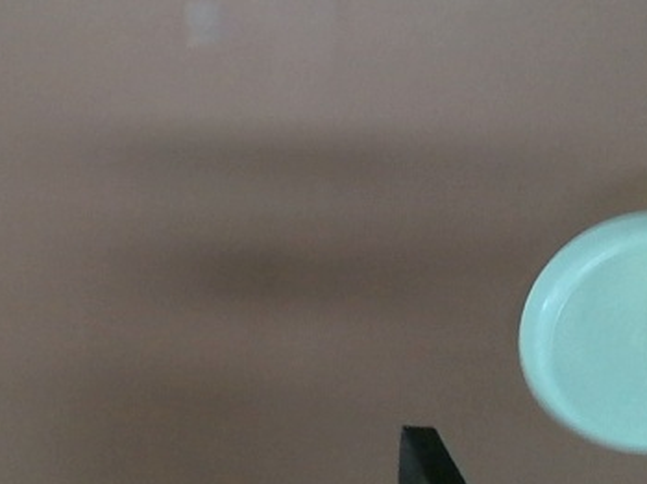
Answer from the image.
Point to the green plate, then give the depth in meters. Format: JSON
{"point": [616, 338], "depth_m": 0.55}
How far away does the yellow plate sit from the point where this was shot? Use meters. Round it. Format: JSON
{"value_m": null}
